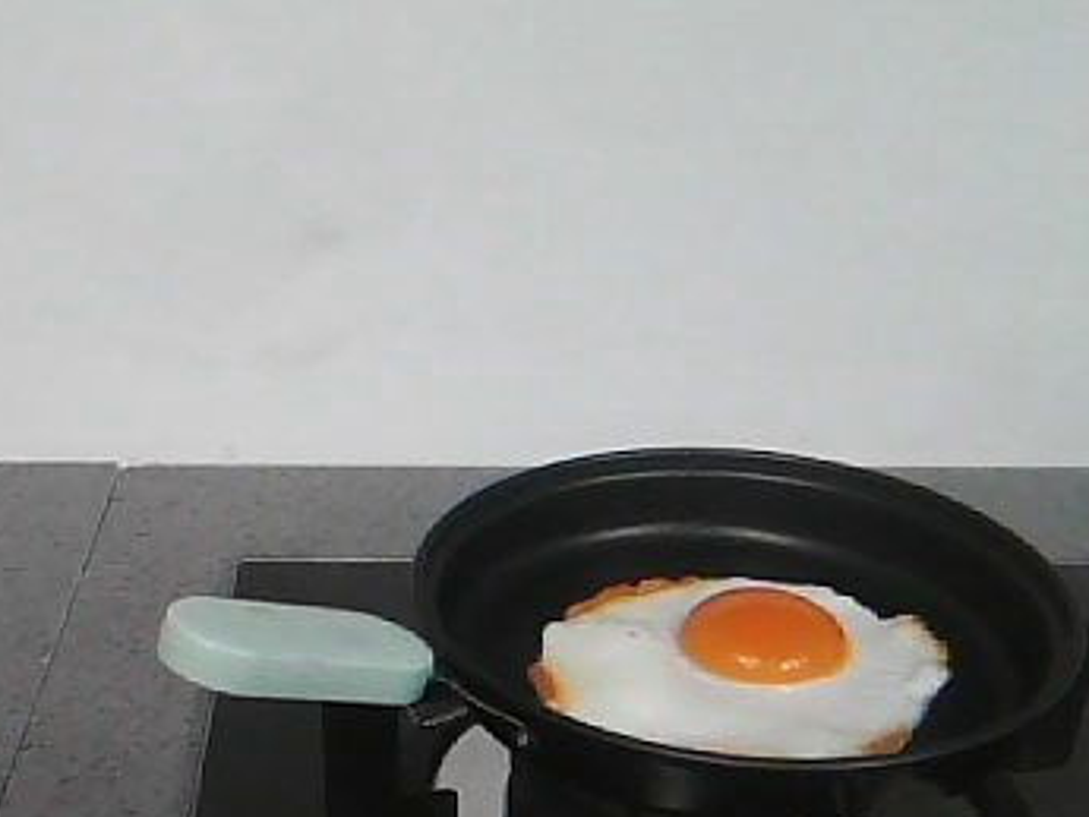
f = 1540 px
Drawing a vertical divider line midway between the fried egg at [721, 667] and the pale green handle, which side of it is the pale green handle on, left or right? Left.
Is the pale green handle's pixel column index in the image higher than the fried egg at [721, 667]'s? No.
